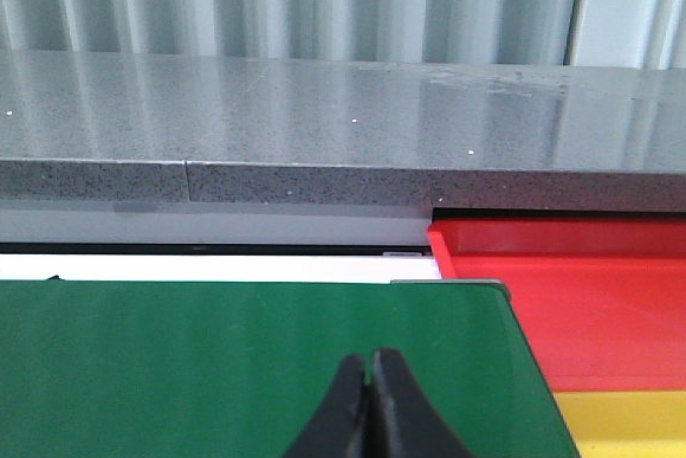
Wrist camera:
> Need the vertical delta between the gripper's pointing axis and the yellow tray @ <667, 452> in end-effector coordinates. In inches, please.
7 inches down
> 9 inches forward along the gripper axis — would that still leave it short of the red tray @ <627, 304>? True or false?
true
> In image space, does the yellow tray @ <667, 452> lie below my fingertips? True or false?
true
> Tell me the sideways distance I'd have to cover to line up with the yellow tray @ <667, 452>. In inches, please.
7 inches right
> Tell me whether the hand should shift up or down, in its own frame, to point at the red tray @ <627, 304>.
down
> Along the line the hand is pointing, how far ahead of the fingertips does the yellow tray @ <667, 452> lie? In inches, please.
7 inches
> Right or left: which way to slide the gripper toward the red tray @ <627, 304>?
right
